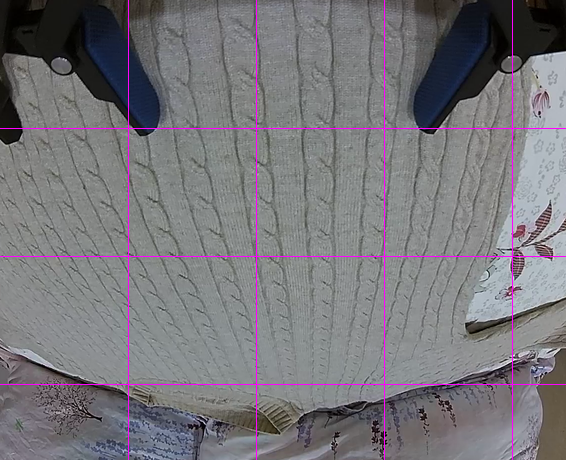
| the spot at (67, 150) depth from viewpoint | 12cm |
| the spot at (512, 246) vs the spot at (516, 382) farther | the spot at (516, 382) |
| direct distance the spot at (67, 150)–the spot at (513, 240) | 27cm |
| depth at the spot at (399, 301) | 19cm |
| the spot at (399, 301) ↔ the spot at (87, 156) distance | 20cm |
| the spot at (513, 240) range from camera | 17cm |
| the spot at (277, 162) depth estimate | 13cm |
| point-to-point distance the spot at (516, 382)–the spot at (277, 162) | 52cm |
